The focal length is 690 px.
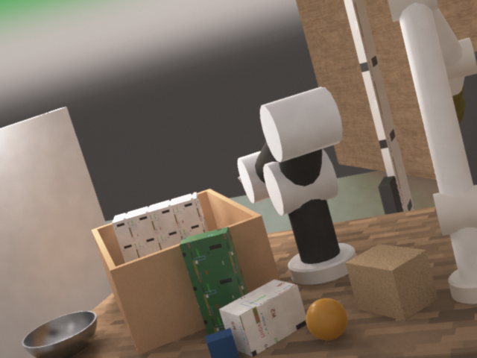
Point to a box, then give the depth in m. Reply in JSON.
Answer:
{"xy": [264, 316], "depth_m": 1.147}

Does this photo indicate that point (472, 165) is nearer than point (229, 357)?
No

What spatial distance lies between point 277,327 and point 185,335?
21.8cm

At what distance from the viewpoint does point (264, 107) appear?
4.012ft

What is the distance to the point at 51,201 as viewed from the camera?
179.3 centimetres

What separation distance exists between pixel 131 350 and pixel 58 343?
0.455 ft

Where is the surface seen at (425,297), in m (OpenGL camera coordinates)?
(0.306, -0.194, -1.131)

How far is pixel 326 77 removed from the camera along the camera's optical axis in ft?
19.965

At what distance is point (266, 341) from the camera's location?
1149 mm

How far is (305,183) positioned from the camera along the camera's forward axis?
132.0 cm

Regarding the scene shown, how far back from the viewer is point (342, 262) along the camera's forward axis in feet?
4.429

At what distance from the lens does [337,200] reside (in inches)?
206.36

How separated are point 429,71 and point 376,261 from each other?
0.320m

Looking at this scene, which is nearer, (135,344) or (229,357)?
(229,357)

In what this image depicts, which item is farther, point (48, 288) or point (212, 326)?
point (48, 288)

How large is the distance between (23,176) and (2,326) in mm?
372

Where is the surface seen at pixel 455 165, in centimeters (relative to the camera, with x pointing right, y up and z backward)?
(33.9, 2.2, -107.8)

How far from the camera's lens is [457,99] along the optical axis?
1357 mm
